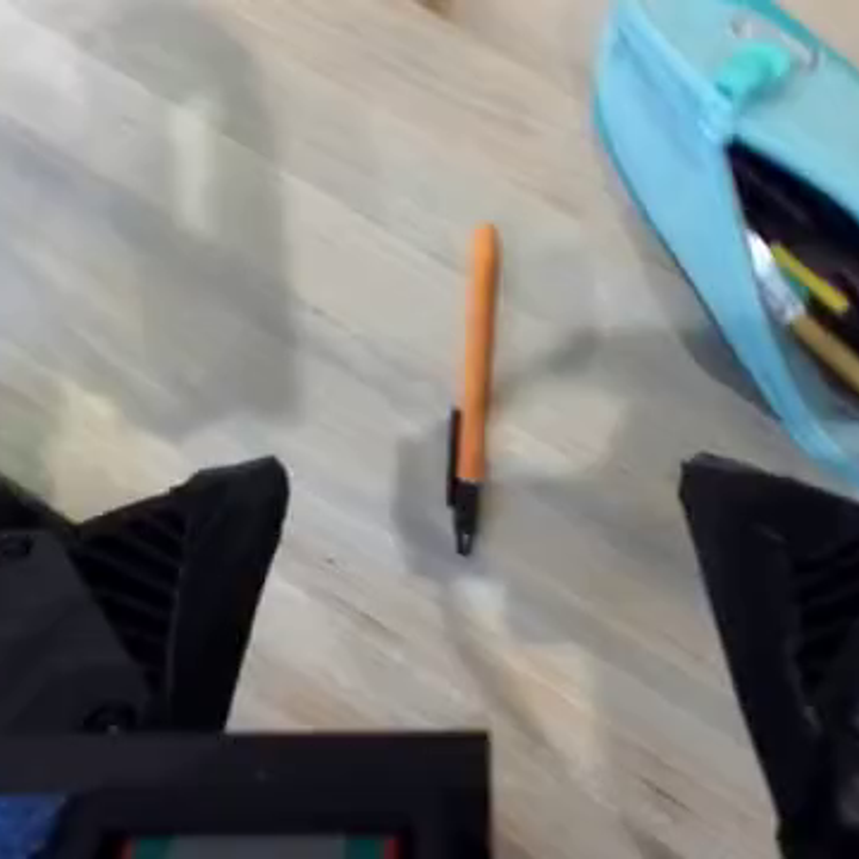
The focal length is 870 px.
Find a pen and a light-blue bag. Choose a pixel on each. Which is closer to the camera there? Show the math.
Pen: at (468, 421), depth ≈ 38.3 cm
Light-blue bag: at (717, 75), depth ≈ 27.2 cm
Depths: 27.2 < 38.3
Answer: light-blue bag
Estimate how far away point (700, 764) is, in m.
0.39
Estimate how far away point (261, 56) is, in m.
0.40
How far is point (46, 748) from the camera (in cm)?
10.1
